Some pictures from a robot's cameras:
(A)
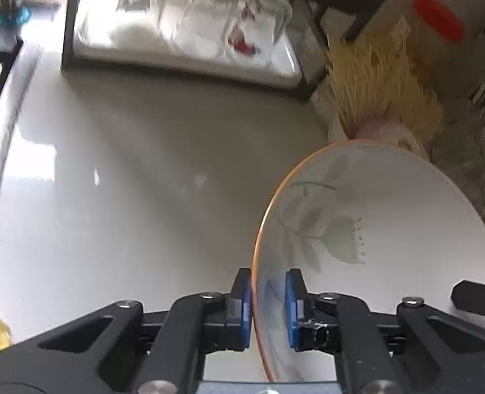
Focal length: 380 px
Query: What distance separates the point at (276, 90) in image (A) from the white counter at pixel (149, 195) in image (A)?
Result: 8.5 in
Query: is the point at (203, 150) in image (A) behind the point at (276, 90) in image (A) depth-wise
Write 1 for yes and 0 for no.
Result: 0
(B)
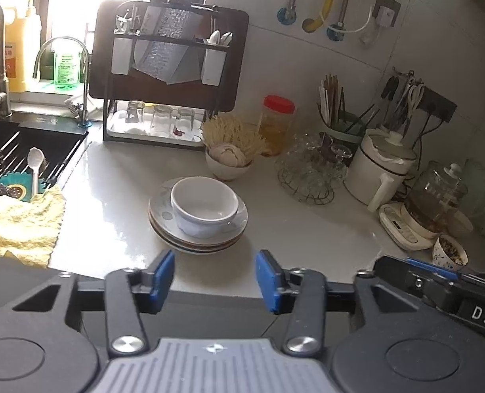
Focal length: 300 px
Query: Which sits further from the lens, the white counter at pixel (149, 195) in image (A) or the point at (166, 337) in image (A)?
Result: The white counter at pixel (149, 195) in image (A)
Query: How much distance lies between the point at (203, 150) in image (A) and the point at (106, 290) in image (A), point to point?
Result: 6.5 in
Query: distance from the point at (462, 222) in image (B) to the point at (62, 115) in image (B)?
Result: 55.2 in
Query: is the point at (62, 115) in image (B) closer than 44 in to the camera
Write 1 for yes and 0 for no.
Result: 1
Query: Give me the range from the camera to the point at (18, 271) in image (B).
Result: 15.5 in
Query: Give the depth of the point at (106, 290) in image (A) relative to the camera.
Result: 10.3 in
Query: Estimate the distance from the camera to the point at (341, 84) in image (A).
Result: 14.2 in
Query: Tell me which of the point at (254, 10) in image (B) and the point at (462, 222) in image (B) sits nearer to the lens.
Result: The point at (254, 10) in image (B)
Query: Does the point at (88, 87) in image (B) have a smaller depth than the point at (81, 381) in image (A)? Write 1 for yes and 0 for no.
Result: 0
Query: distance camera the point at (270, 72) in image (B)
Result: 32.8 in
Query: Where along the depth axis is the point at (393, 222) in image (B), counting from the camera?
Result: 29.1 in
